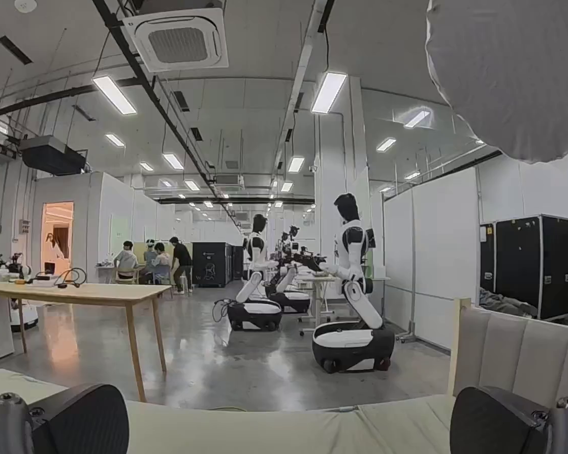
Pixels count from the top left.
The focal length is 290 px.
Camera distance of point (497, 287)? (Unit: feet)
10.9 feet

Next: point (297, 118) or point (414, 447), which is closer to the camera?
point (414, 447)

Range to point (430, 297)? (Unit: feet)
8.9 feet

How far back from the lens is point (246, 211)? (Unit: feet)
28.8 feet

Which lies at a shorter distance from the camera: point (127, 341) or point (229, 438)?
point (229, 438)

